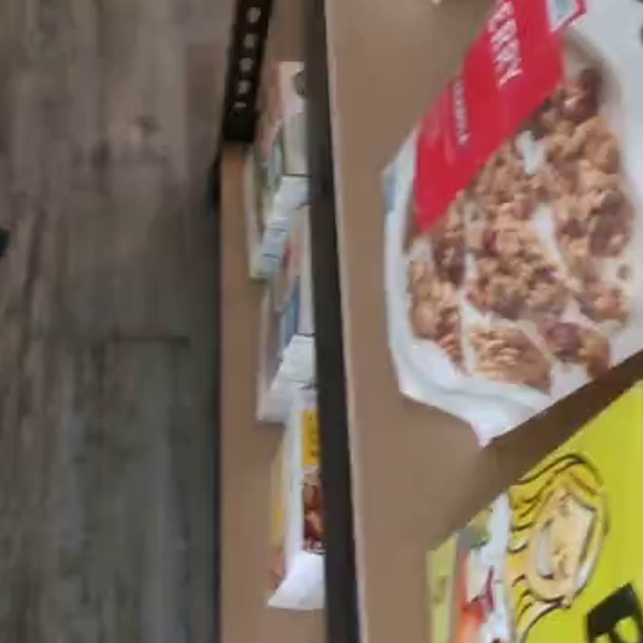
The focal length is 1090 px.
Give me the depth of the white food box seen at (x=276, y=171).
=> 40.0 in
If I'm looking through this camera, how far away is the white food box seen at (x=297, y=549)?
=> 32.6 in
